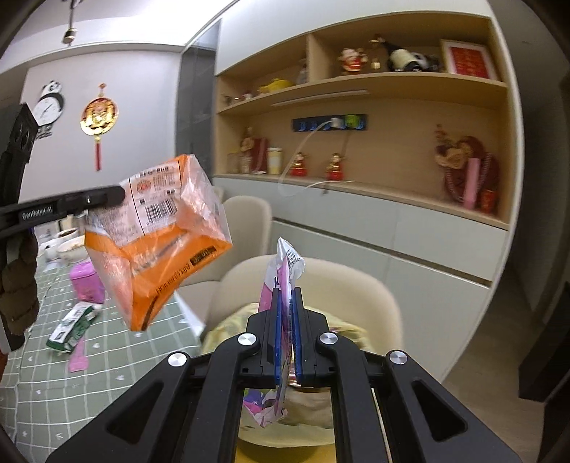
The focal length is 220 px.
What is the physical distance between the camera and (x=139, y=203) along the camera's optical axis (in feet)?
0.524

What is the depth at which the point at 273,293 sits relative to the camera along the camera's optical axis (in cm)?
11.2

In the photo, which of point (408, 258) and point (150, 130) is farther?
point (150, 130)

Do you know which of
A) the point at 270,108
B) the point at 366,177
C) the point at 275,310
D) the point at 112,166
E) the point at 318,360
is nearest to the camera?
the point at 318,360

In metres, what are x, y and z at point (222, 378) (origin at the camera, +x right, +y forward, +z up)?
(-0.019, 0.056, -0.045)

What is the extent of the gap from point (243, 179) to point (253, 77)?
85.3cm

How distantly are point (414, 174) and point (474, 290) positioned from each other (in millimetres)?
572

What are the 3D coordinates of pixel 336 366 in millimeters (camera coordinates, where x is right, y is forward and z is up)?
(17, 64, -45)

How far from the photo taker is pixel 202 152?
1612 millimetres

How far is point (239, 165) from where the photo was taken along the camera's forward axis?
1501mm

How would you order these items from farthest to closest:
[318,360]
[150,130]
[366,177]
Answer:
[150,130] → [366,177] → [318,360]

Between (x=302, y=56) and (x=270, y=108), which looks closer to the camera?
(x=302, y=56)

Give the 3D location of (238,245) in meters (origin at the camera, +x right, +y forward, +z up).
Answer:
(-0.216, 1.024, -0.064)

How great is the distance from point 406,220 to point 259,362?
2.498 ft

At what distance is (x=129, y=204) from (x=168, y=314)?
0.333 meters

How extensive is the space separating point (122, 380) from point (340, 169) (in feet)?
3.865

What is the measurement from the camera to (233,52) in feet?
3.660

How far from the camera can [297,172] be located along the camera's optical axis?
1279 mm

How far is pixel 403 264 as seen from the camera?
2.381ft

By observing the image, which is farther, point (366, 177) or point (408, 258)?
point (366, 177)

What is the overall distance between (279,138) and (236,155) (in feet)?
1.109

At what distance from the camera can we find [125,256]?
14.0 centimetres

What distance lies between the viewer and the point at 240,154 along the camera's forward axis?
1.528 meters
